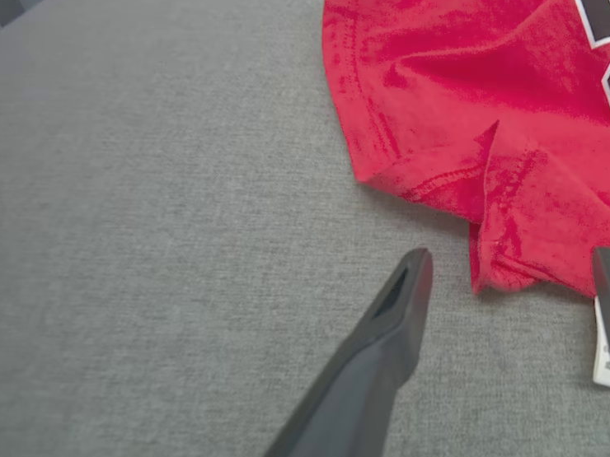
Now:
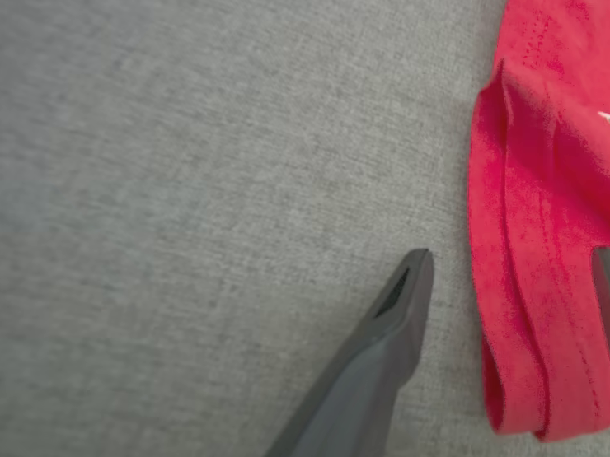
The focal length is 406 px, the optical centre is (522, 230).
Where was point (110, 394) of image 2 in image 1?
[309, 212]
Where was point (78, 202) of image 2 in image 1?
[278, 146]
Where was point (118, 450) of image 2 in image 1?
[317, 232]
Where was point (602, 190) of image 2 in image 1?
[549, 86]
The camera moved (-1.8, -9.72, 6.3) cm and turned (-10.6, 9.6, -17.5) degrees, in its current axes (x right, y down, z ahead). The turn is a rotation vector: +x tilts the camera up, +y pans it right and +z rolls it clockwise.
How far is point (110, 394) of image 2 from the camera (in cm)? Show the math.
Same point in image 1: (309, 212)
Lens distortion: too large to triangulate
Estimated depth ≈ 7.7 cm
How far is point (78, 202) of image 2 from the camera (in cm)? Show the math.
Same point in image 1: (278, 146)
Lens distortion: too large to triangulate
Estimated depth ≈ 8.4 cm
